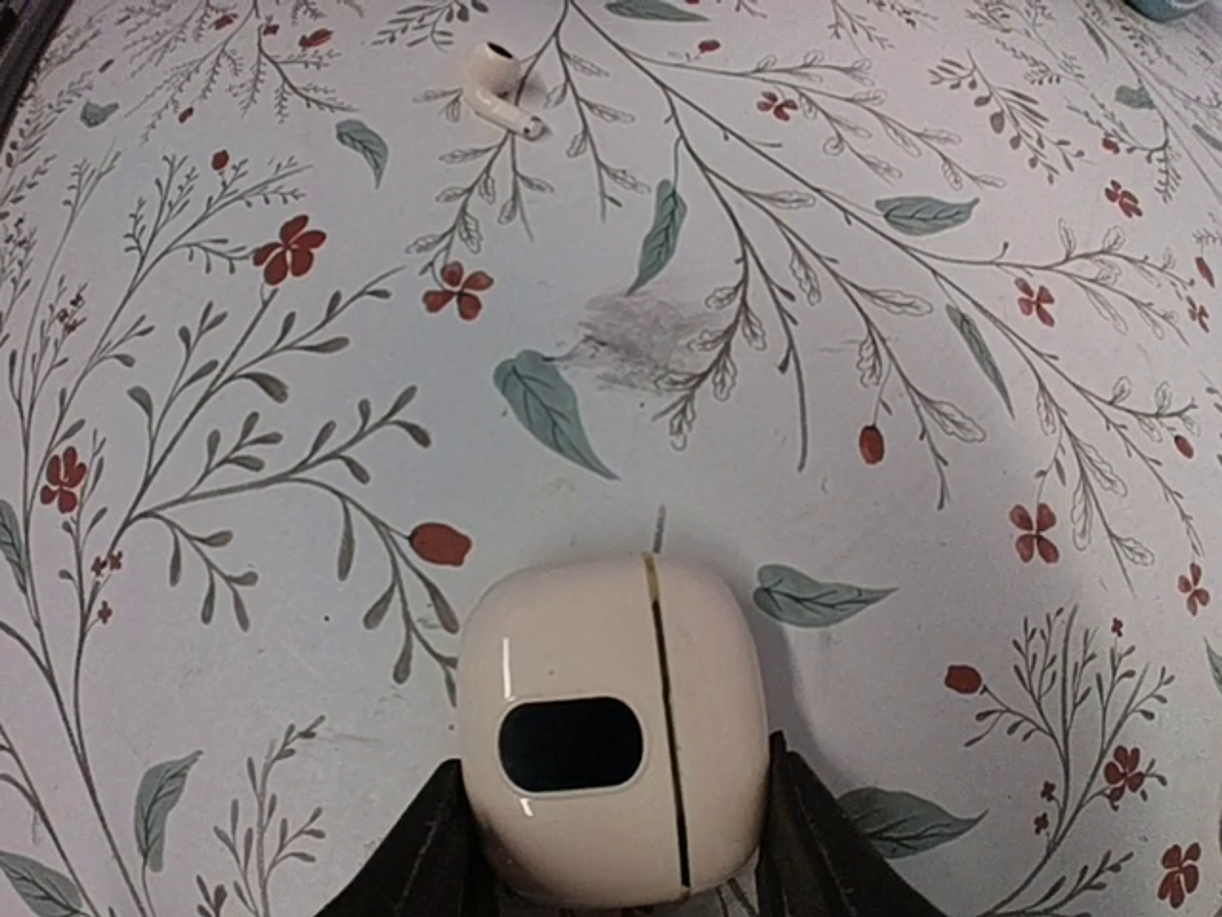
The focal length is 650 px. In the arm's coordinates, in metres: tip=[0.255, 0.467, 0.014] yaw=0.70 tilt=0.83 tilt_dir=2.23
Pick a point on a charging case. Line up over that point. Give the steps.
Charging case: at (613, 726)
Where the gripper would land: (621, 787)
Offset right in the image ~ -0.002 m
Offset up in the image ~ 0.011 m
Image right, in the arm's axes = (cos(yaw), sin(yaw)) = (cos(0.70), sin(0.70)) = (0.765, 0.644)
Image up, in the arm's axes = (-sin(yaw), cos(yaw)) = (-0.644, 0.765)
Move = offset right * image right + offset up * image up = -0.002 * (0.765, 0.644) + 0.011 * (-0.644, 0.765) = (-0.009, 0.007) m
Goal = tip + move = (0.255, 0.467) + (-0.009, 0.007) = (0.246, 0.474) m
Length of the move = sqrt((-0.009)**2 + 0.007**2) = 0.011 m
Lined up already (within 0.02 m)? 0.011 < 0.02, so yes
